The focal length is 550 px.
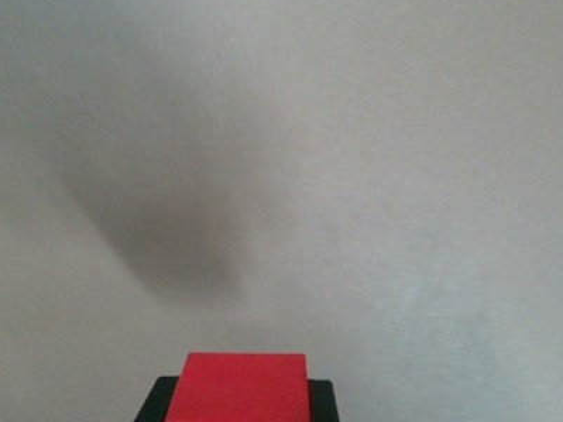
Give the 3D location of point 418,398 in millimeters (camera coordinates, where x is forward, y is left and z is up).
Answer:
(242, -61, -84)

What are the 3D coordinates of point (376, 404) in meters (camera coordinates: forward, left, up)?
(0.243, -0.042, -0.087)

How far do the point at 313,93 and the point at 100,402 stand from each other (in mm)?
159

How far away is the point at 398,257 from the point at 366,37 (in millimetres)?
89

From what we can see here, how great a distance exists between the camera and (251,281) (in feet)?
0.74

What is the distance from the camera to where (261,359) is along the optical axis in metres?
0.15

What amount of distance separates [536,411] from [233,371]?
0.17m

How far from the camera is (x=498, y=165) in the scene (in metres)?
0.22

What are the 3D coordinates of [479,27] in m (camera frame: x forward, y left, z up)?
(0.211, -0.076, 0.070)

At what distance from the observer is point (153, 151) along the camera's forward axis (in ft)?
0.69

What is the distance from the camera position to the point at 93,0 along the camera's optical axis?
202 mm

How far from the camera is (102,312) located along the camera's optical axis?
0.23 meters

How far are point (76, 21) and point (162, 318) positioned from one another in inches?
4.73

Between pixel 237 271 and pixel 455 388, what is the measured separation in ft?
0.36

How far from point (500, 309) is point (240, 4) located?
16.5 cm

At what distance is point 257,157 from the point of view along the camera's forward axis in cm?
21.5

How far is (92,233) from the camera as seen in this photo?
0.22 meters

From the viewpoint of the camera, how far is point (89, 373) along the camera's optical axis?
0.757 ft
